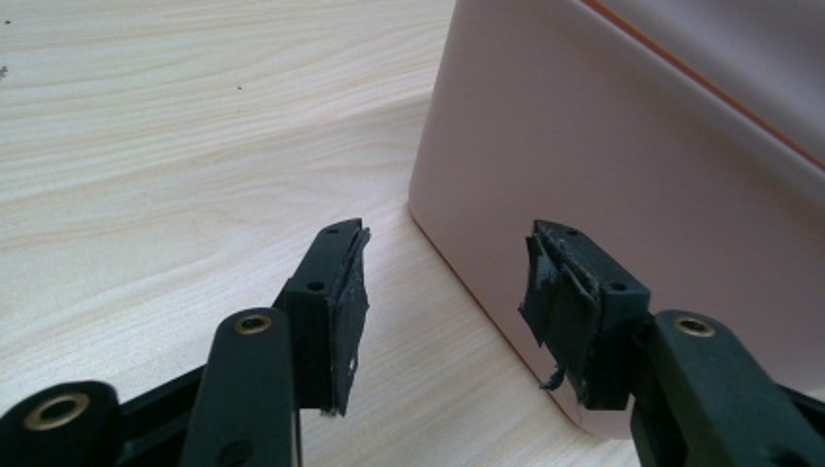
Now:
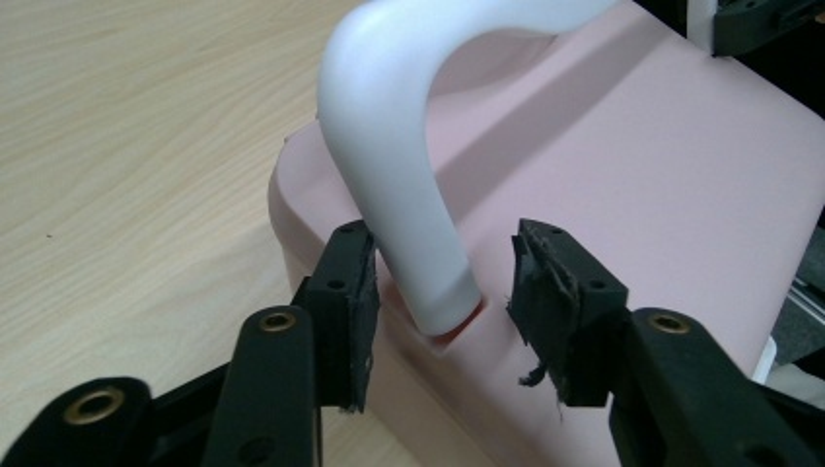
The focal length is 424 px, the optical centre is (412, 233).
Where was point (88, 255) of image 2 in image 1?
[271, 111]
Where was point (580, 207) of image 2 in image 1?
out of view
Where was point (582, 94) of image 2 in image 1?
out of view
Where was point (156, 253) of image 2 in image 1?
[335, 126]
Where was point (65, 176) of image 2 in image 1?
[261, 48]
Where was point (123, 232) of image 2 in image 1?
[306, 101]
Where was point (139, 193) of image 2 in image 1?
[325, 76]
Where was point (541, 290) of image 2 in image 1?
on the gripper
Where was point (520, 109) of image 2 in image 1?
out of view
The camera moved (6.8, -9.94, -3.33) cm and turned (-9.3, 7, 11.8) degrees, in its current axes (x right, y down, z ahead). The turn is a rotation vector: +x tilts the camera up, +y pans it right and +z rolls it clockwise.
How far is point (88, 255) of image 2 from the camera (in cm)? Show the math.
Match in image 1: (271, 111)
Lens distortion: small
With the camera's turn undone = (271, 111) rotated by (9.3, -7, -11.8) degrees = (168, 65)
Disparity in y = 65 - 255 = -190 px
Pixels from centre = 65 - 233 = -168 px
Depth = (focal length * move down - pixels from centre * move ahead) / disparity = (424 * (-9.94) - (-168) * (-3.33)) / (-190) = (-4214.56 - 559.44) / (-190) = -4774 / (-190) = 25.1 cm
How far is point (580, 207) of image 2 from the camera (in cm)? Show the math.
Match in image 1: out of view, so can't triangulate
Estimated depth: about 12.8 cm
